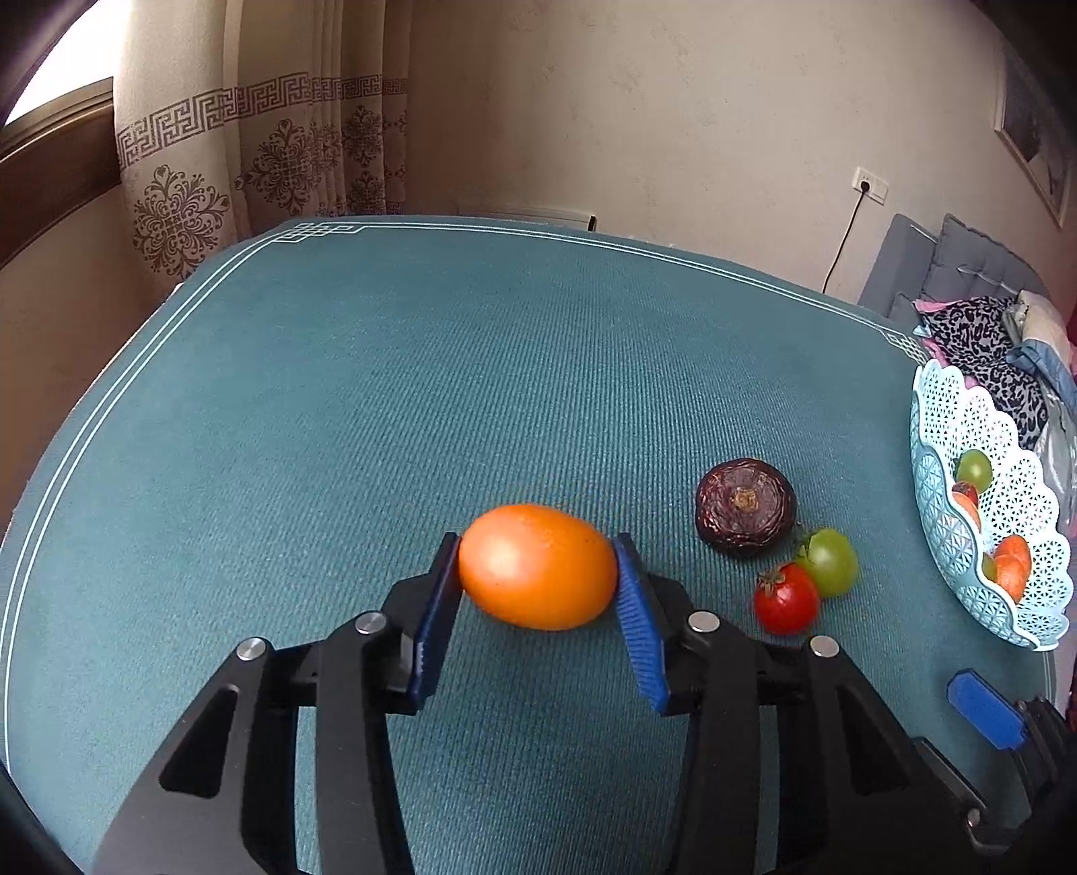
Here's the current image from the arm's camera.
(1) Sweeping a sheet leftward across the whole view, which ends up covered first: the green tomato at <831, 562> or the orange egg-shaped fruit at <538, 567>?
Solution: the green tomato
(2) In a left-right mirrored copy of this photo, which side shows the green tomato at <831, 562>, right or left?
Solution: left
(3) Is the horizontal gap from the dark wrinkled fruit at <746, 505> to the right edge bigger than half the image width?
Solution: no
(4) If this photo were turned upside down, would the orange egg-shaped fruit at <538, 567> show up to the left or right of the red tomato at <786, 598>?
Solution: right
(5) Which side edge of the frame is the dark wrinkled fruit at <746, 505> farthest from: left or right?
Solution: left
